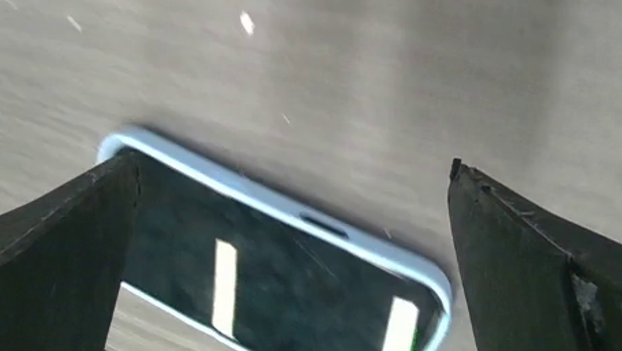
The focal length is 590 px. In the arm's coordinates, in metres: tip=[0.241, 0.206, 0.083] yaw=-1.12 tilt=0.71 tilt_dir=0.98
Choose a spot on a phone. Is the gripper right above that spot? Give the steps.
Phone: pixel (300, 288)
Going straight down, the gripper lands at: (370, 107)
Gap right in the picture ≈ -0.025 m
Gap up in the picture ≈ -0.077 m
Picture right, in the arm's axes = (cos(yaw), sin(yaw)) = (cos(-1.12), sin(-1.12)) = (0.436, -0.900)
Picture up, in the arm's axes = (-sin(yaw), cos(yaw)) = (0.900, 0.436)
Move = gap right * picture right + gap up * picture up = -0.025 * (0.436, -0.900) + (-0.077) * (0.900, 0.436) = (-0.080, -0.011) m
Goal = tip + move = (0.241, 0.206) + (-0.080, -0.011) = (0.161, 0.195) m
Length of the move = sqrt((-0.080)^2 + (-0.011)^2) = 0.081 m
Lined up (within 0.02 m)? 0.081 >= 0.02, so no
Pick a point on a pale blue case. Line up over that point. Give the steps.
Pale blue case: pixel (180, 159)
Going straight down, the gripper lands at: (370, 107)
Gap right in the picture ≈ -0.077 m
Gap up in the picture ≈ -0.029 m
Picture right, in the arm's axes = (cos(yaw), sin(yaw)) = (cos(-1.12), sin(-1.12)) = (0.436, -0.900)
Picture up, in the arm's axes = (-sin(yaw), cos(yaw)) = (0.900, 0.436)
Move = gap right * picture right + gap up * picture up = -0.077 * (0.436, -0.900) + (-0.029) * (0.900, 0.436) = (-0.060, 0.057) m
Goal = tip + move = (0.241, 0.206) + (-0.060, 0.057) = (0.181, 0.263) m
Length of the move = sqrt((-0.060)^2 + 0.057^2) = 0.083 m
Already lined up (within 0.02 m)? 0.083 >= 0.02, so no
